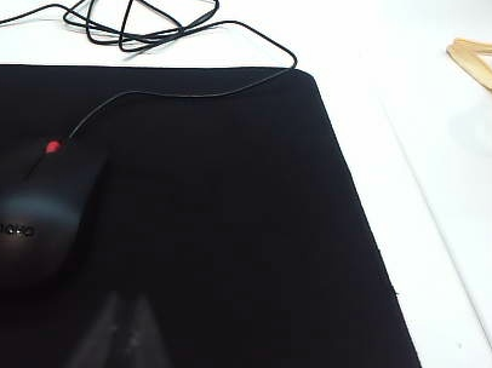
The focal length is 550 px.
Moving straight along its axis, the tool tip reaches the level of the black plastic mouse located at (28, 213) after 12 centimetres.
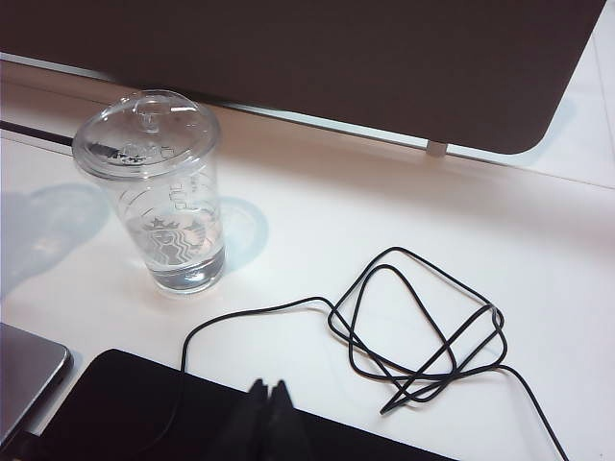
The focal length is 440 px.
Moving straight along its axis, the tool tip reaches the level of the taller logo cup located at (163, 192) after 19 centimetres.
